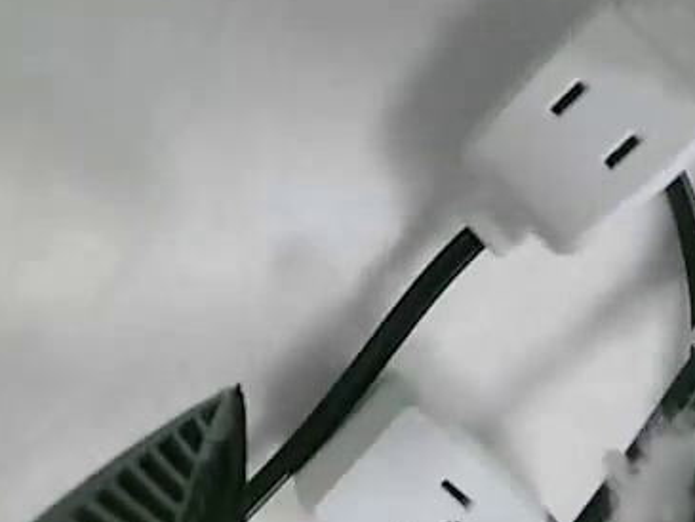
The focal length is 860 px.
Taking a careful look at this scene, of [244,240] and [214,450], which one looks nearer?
[214,450]

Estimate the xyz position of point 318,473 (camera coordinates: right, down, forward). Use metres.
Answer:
(-0.005, 0.040, 0.161)

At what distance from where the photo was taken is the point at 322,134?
0.503ft

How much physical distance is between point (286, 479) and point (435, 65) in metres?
0.082

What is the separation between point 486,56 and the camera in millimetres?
157

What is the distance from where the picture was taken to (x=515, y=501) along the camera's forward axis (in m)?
0.165

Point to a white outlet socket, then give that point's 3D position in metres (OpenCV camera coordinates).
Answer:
[429,515], at (0.015, 0.047, 0.161)

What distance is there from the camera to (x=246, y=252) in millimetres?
155

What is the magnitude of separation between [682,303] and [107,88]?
116 millimetres

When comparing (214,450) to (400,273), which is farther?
(400,273)

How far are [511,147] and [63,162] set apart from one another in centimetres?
7.6

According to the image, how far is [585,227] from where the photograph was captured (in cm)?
14.4

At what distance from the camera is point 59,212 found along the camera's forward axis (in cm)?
14.8

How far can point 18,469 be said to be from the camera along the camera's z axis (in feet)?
0.516

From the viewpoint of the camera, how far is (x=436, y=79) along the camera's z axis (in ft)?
0.510

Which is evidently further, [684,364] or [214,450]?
[684,364]

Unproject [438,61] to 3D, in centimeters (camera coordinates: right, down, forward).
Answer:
(1.6, -3.5, 15.5)

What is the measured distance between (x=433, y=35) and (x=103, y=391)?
0.088 metres
